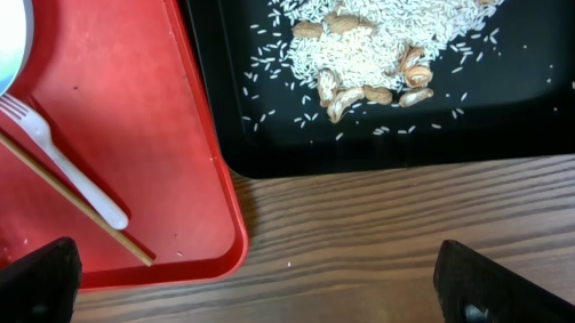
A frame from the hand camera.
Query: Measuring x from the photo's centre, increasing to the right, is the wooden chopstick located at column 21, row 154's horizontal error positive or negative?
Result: negative
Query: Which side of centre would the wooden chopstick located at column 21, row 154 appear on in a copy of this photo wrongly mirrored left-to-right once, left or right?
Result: right
